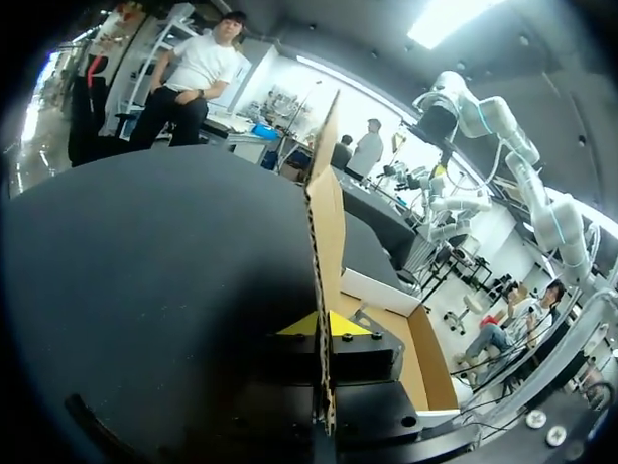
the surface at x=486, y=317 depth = 91.9 in
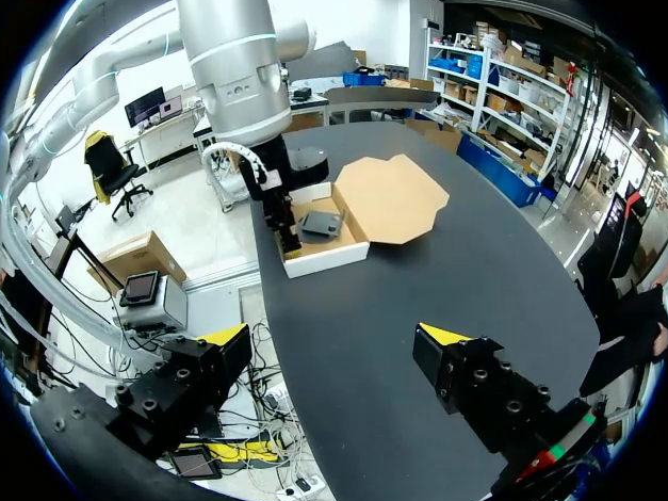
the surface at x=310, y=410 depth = 9.3 in
